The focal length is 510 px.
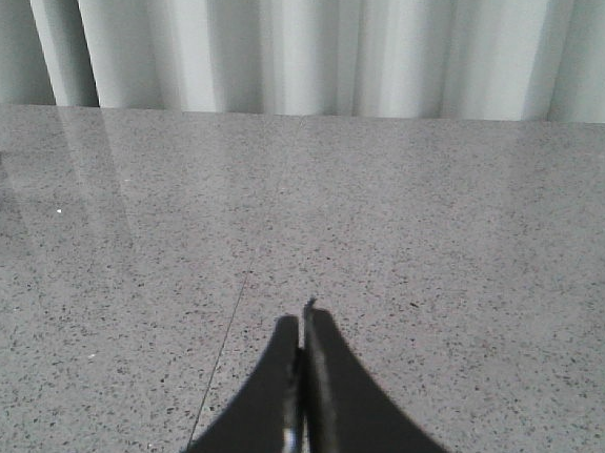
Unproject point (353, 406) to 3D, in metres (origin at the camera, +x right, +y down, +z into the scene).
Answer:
(0.008, 0.027, 0.078)

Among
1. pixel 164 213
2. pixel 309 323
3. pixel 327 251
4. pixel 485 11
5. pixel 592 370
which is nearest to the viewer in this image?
pixel 309 323

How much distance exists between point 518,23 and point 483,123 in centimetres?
11.9

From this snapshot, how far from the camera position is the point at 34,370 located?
317 mm

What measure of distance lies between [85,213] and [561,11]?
561 millimetres

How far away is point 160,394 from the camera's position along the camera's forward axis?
29.9cm

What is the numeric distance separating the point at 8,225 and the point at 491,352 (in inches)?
16.15

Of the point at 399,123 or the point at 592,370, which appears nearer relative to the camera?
the point at 592,370

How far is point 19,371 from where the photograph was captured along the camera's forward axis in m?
0.32

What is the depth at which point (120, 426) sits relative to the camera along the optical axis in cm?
28.2

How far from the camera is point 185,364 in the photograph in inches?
12.52

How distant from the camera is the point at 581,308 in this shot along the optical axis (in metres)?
0.35

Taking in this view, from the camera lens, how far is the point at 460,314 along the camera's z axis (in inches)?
13.71

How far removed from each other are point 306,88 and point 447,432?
1.591ft

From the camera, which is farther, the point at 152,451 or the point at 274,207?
the point at 274,207

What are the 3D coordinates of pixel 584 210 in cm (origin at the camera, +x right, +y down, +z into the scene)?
(25.0, -1.4, 46.0)

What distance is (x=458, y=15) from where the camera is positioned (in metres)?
0.62

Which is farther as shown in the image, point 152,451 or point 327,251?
point 327,251

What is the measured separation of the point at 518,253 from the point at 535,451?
178 millimetres

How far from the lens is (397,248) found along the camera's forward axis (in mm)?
416

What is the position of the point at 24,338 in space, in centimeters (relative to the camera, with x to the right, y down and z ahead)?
(-18.1, 7.3, 34.0)

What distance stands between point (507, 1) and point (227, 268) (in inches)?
17.90

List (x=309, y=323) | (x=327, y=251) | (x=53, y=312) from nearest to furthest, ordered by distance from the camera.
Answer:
1. (x=309, y=323)
2. (x=53, y=312)
3. (x=327, y=251)
